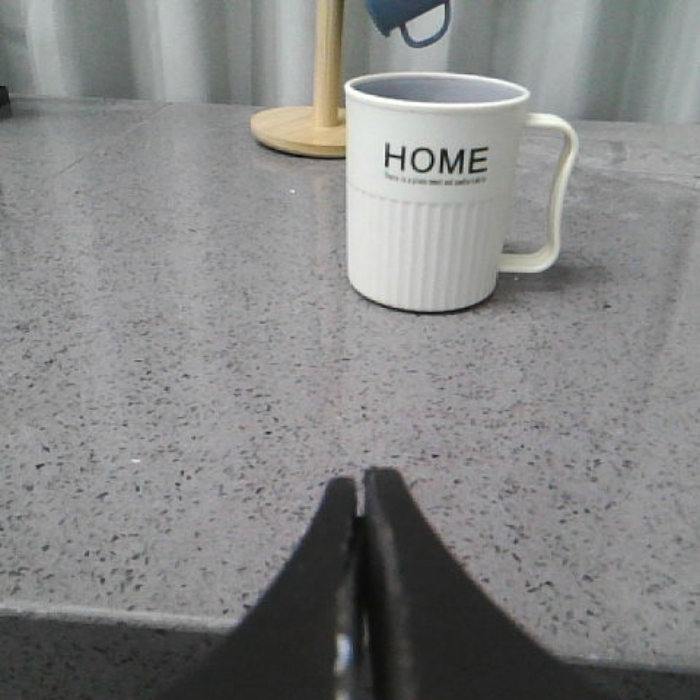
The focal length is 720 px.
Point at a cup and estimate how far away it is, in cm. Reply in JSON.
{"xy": [430, 137], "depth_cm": 29.8}
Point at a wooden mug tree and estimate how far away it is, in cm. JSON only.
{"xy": [311, 131], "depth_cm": 59.5}
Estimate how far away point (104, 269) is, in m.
0.369
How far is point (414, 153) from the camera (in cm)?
30.3
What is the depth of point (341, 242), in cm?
41.5
